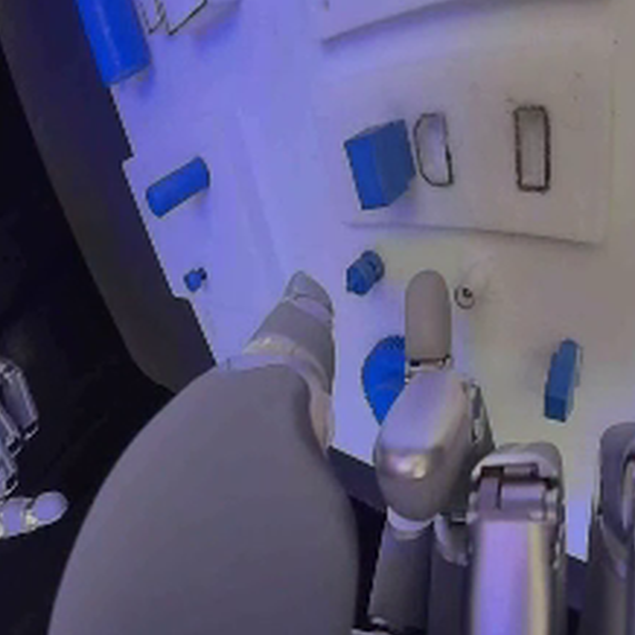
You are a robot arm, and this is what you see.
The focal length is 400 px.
Out of the point @ (383, 374) and the surface at (53, 150), which is closer in?

point @ (383, 374)

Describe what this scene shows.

A grey robotic hand reaches over a pale surface lit with a bluish-purple light. Several blue pieces of different shapes are spread across the surface, along with some dark outlines. The area to the left is dark, and part of another robotic hand shows there.

Tell me the distance between the surface at (601, 292) and the point @ (383, 374). (Unit: millimetres)

111

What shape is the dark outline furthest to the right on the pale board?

A narrow rectangle

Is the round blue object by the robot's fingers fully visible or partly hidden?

Partly hidden

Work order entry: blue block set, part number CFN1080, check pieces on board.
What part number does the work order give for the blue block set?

The part number is CFN1080.

